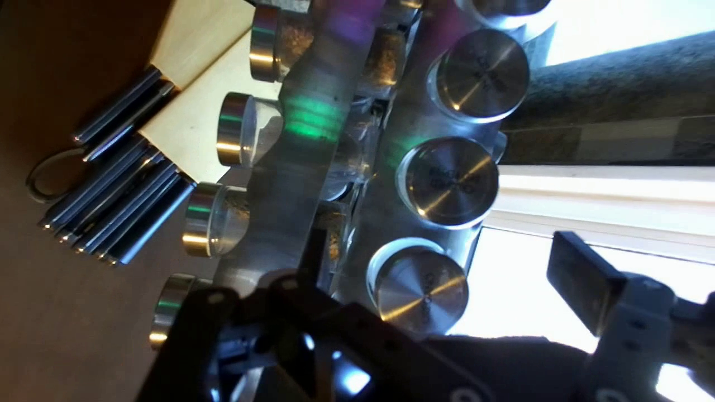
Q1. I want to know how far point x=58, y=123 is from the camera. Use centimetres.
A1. It's about 45.5 centimetres away.

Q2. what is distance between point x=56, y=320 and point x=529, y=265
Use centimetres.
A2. The distance is about 63.1 centimetres.

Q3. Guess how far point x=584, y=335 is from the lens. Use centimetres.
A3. Somewhere near 54.0 centimetres.

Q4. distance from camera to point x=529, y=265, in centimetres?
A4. Maybe 62.3 centimetres.

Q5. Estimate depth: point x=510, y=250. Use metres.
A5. 0.655 metres or so.

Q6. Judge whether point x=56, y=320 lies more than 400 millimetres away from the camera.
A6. yep

